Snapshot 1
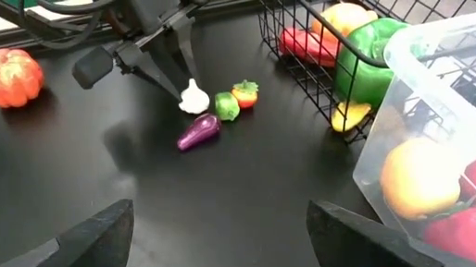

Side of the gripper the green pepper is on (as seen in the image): right
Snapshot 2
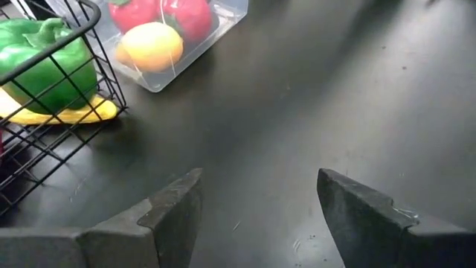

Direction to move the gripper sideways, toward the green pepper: left.
